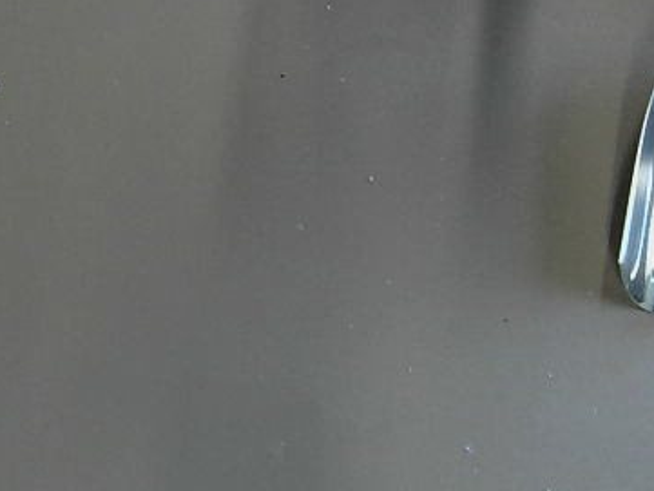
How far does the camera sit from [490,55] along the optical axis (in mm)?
427

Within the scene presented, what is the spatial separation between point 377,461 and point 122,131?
0.689 ft

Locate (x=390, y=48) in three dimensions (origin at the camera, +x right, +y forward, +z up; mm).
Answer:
(33, 430, 102)

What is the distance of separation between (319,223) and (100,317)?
0.391 feet

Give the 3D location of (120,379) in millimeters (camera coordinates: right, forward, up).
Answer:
(-102, 416, -66)

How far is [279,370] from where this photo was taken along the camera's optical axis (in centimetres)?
41.2

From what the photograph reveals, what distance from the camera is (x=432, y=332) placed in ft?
1.35

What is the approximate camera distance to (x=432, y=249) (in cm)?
41.6

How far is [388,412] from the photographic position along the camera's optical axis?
407 mm

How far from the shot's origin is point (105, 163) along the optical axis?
0.43 meters

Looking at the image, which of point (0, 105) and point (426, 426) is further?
point (0, 105)

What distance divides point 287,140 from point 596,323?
0.18 meters

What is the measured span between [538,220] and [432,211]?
0.05 m

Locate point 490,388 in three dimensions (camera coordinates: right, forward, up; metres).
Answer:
(0.079, 0.406, -0.070)

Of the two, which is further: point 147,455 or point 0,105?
point 0,105

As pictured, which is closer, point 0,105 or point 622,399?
point 622,399

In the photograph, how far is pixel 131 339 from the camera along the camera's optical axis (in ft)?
1.37

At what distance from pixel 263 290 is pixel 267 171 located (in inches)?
2.39

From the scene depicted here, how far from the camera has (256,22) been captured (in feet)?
1.43

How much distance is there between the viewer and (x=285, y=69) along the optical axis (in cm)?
43.2

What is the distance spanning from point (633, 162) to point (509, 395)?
5.20 inches
